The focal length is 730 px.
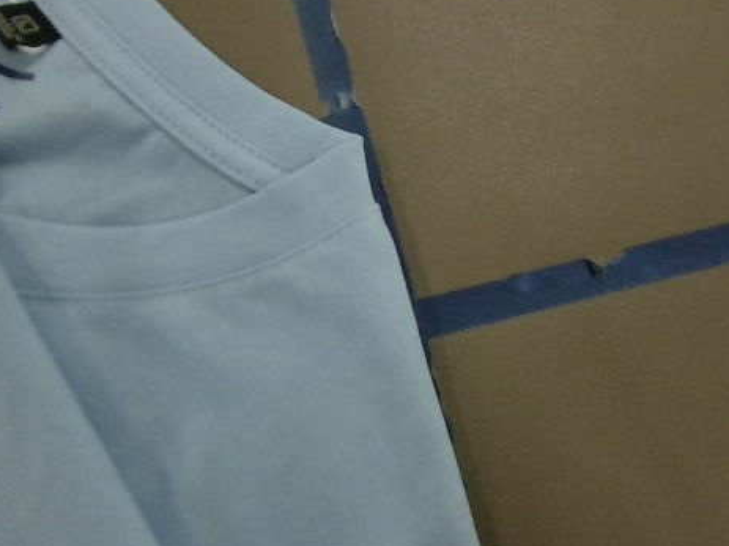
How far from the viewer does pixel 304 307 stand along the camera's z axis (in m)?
0.173

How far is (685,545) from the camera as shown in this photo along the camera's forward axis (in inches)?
6.20

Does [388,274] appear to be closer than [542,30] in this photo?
Yes

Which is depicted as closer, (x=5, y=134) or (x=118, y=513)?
(x=118, y=513)

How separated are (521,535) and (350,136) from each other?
10.3 centimetres

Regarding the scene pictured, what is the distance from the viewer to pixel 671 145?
183mm

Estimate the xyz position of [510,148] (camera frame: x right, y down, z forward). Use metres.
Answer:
(0.037, -0.032, 0.185)

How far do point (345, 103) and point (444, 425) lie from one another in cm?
8.6

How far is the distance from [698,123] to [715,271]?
0.131ft

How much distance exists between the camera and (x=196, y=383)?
0.556ft

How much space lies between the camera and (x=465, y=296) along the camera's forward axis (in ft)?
0.572

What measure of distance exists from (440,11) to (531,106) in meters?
0.037

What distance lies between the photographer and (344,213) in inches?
6.97

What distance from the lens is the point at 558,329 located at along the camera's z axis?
6.74 inches

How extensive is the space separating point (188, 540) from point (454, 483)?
0.194 feet

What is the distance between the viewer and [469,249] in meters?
0.178

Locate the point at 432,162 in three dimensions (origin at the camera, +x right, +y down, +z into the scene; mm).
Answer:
(17, -28, 185)

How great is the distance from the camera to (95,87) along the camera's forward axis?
7.51 inches

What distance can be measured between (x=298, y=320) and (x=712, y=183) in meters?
0.109

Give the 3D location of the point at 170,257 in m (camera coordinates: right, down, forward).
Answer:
(-0.047, -0.004, 0.178)
